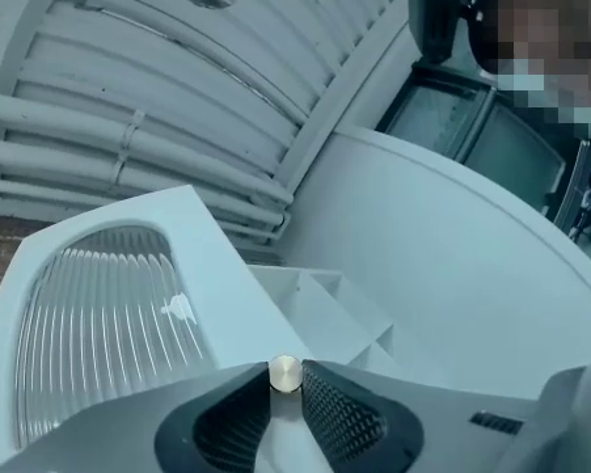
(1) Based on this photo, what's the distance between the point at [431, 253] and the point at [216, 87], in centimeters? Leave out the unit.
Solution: 151.2
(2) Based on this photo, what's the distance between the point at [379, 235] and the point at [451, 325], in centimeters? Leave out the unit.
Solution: 61.6
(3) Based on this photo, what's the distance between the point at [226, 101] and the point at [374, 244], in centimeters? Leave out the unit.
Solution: 124.4
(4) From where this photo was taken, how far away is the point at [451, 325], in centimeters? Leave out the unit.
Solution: 77.2
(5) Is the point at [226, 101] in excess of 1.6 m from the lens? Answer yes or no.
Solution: no
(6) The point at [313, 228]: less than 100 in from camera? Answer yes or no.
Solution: yes
